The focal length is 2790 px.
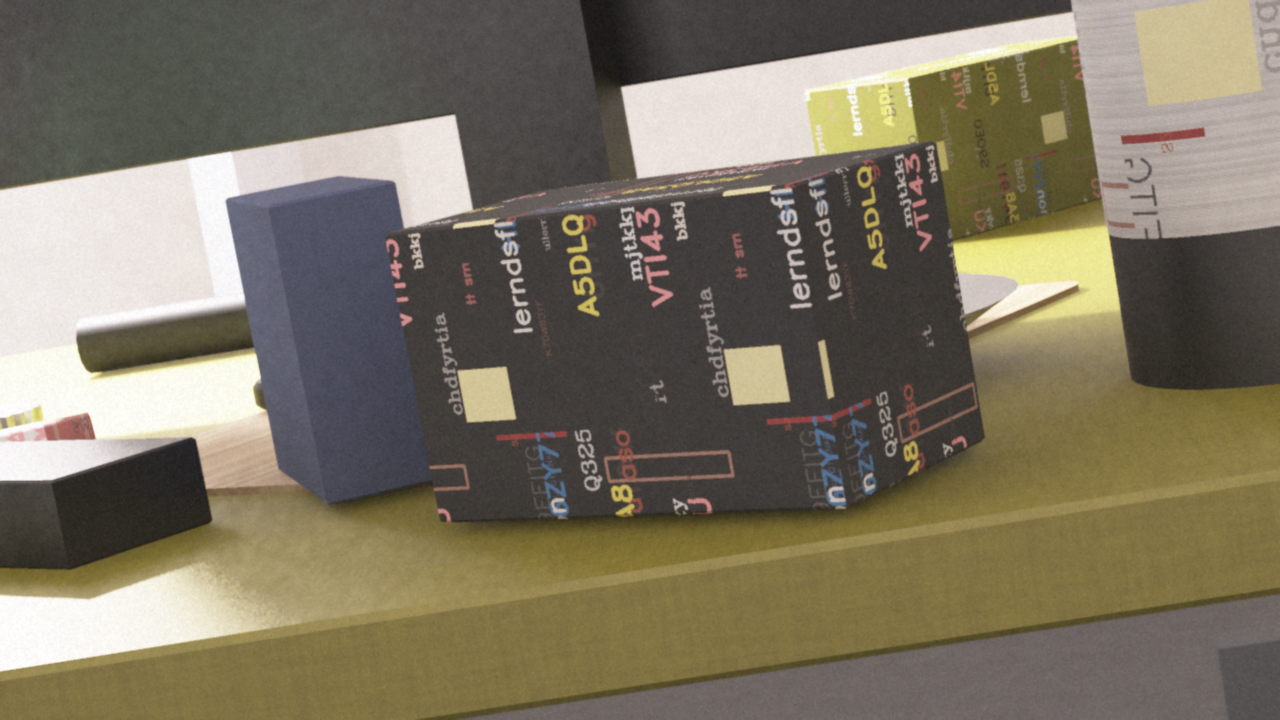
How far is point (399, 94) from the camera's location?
3.378 ft

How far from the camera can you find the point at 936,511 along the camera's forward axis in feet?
2.057

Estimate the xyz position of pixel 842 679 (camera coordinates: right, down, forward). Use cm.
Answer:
(29.2, 46.1, 401.8)

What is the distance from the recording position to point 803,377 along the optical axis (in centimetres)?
63.4

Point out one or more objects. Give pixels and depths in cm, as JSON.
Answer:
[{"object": "box", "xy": [979, 128], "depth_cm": 115.9}]

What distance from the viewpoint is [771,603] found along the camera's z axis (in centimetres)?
61.8

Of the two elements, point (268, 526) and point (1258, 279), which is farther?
point (268, 526)

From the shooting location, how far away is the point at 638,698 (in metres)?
4.119

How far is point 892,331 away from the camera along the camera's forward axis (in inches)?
25.81

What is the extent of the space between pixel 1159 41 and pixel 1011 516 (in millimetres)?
154

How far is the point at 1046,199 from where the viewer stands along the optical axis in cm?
118.5

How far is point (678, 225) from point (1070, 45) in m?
0.586

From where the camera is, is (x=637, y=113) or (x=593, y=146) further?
(x=637, y=113)

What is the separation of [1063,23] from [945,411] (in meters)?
4.967

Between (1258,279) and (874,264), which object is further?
(1258,279)

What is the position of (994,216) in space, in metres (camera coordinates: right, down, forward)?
(0.148, -0.060, 1.165)

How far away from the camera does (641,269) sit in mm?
654

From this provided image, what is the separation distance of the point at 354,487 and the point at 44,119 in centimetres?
37.4
